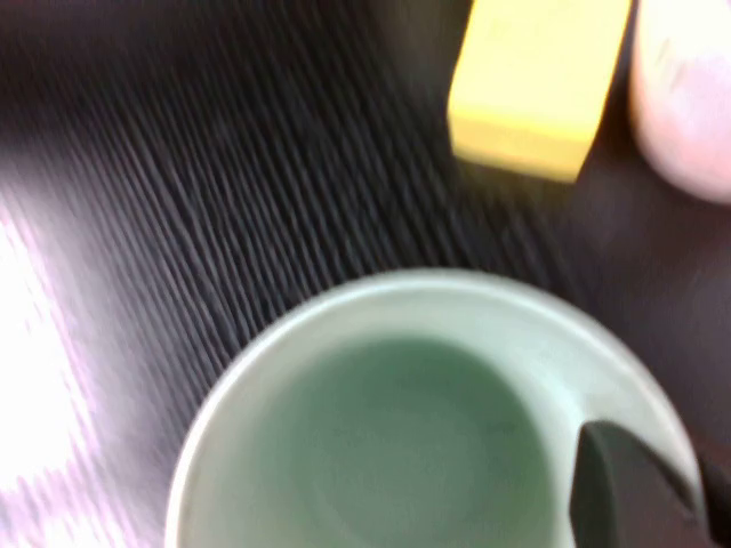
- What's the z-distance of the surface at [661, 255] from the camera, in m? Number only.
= 0.202
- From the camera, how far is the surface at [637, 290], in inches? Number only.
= 7.9
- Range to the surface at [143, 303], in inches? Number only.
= 9.0
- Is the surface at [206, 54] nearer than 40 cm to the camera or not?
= yes
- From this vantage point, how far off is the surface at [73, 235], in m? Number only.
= 0.237
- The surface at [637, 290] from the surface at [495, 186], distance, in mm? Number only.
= 52
